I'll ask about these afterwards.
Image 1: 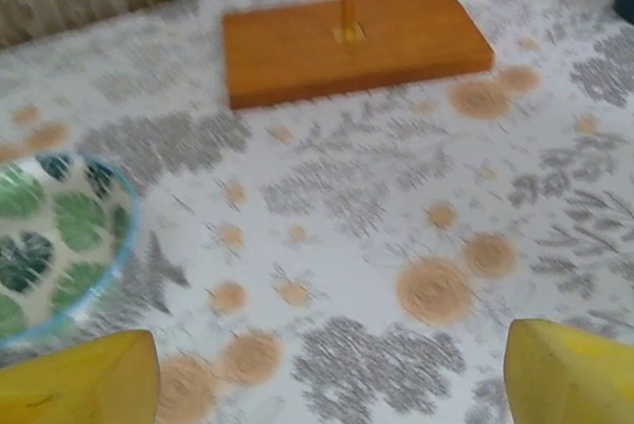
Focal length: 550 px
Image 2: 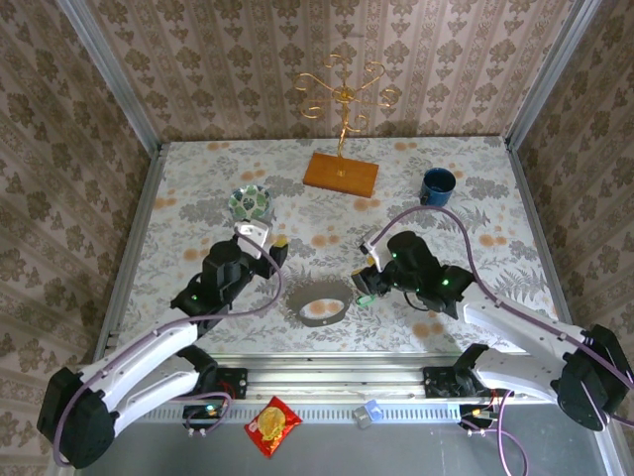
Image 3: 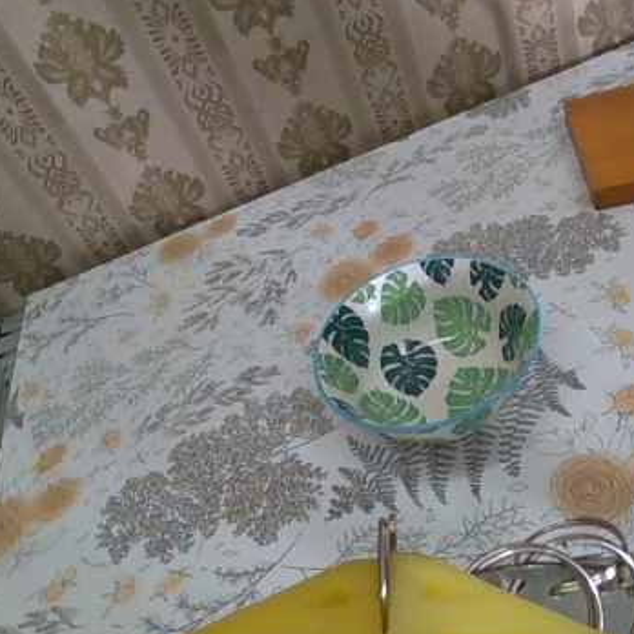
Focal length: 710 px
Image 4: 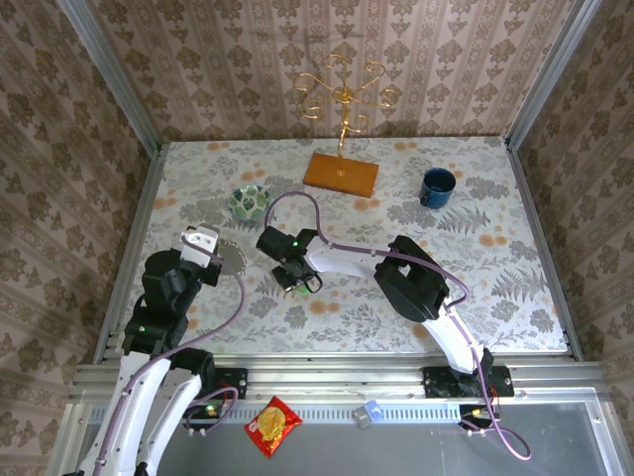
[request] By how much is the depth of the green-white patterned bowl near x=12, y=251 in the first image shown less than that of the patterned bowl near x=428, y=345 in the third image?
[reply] 10.1 centimetres
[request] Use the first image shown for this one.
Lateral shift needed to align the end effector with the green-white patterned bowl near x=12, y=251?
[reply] left: 18.7 centimetres
